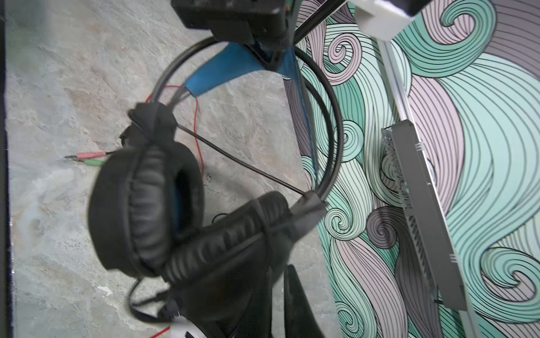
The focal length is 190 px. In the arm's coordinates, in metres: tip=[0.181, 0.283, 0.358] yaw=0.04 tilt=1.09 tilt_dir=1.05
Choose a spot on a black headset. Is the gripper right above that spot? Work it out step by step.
Black headset: at (146, 205)
Going straight down, the gripper lands at: (230, 269)
Error right in the image ≈ -0.046 m
Error up in the image ≈ 0.037 m
Image right, in the arm's axes = (cos(yaw), sin(yaw)) = (cos(0.04), sin(0.04)) = (0.999, 0.040)
Image up, in the arm's axes = (-sin(yaw), cos(yaw)) = (-0.040, 0.999)
Move = error right · image right + error up · image up = -0.046 · (0.999, 0.040) + 0.037 · (-0.040, 0.999) = (-0.047, 0.035) m
Goal = tip + move = (0.181, 0.283) + (-0.047, 0.035) = (0.134, 0.318) m
Length of the move = √((-0.047)² + 0.035²) = 0.059 m
Lined up (within 0.02 m)? 0.059 ≥ 0.02, so no
